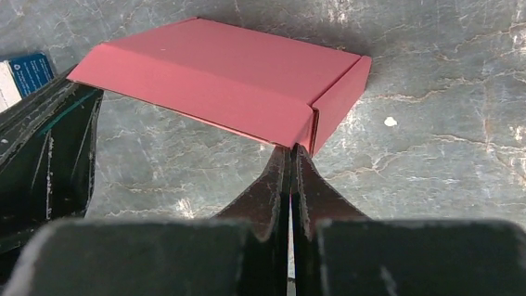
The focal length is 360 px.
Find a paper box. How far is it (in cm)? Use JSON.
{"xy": [263, 86], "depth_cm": 16.0}
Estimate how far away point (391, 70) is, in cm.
21.1
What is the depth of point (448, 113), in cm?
20.7
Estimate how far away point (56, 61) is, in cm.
33.5
